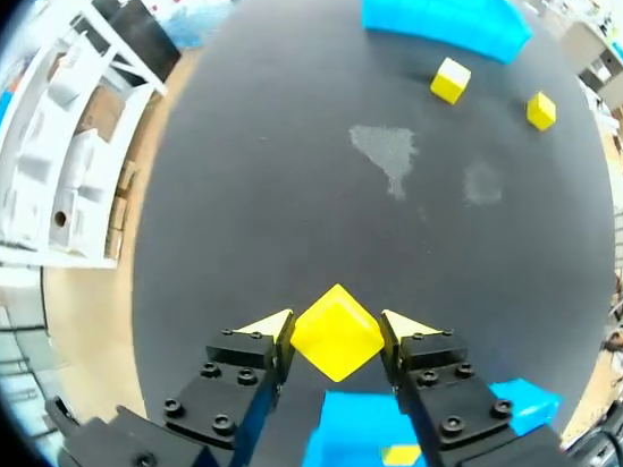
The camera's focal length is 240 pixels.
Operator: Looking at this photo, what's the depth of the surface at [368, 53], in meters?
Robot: The surface at [368, 53] sits about 0.208m away.
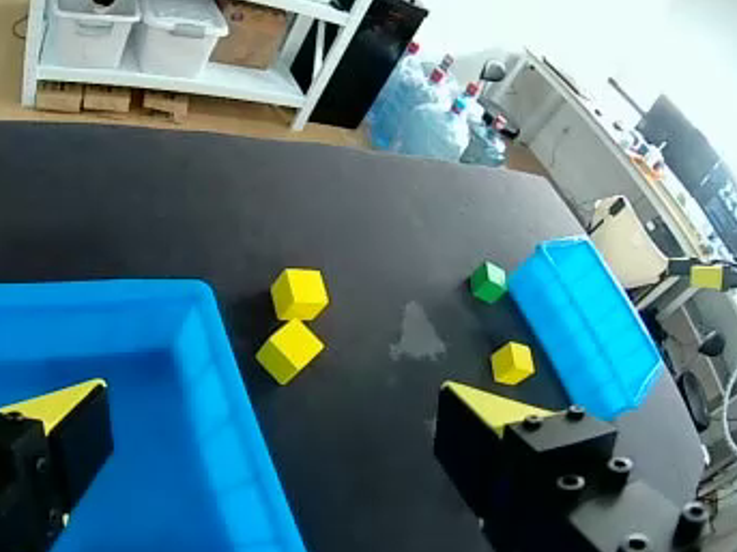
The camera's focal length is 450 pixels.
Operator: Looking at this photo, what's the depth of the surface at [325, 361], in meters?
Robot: The surface at [325, 361] sits about 0.345m away.
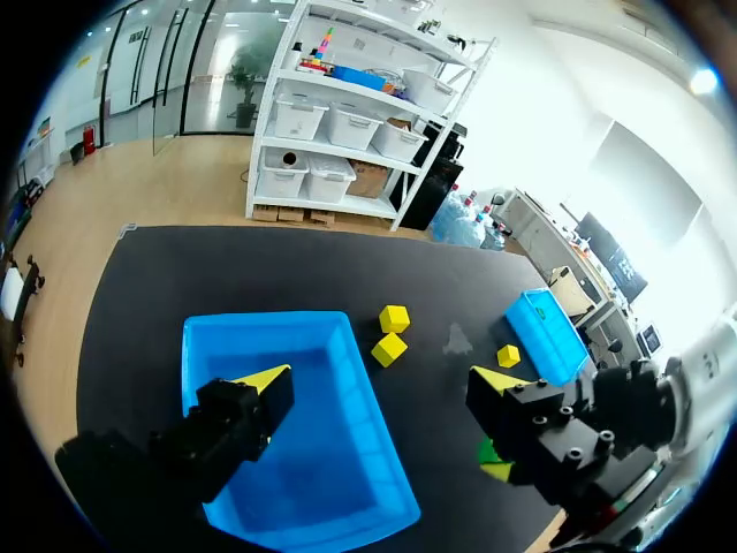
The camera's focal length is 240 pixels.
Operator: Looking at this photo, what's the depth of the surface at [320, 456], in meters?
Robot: The surface at [320, 456] sits about 0.201m away.
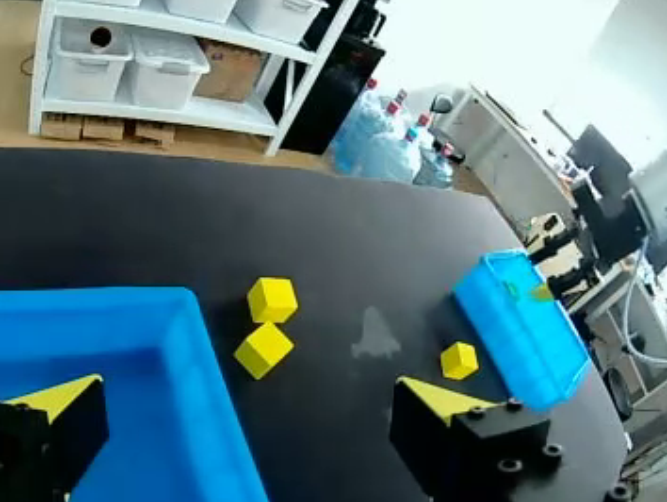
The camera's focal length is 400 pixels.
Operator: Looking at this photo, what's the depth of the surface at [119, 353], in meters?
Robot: The surface at [119, 353] sits about 0.248m away.
